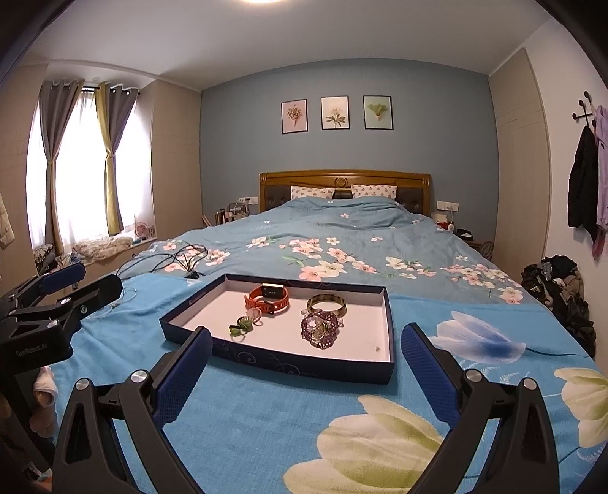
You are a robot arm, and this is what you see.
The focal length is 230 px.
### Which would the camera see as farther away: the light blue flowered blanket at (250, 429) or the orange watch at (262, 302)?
the orange watch

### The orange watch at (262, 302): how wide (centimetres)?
approx. 7.3 cm

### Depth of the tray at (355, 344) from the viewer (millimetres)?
approx. 279 mm

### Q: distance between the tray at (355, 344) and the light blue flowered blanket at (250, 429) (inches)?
approx. 6.6 in

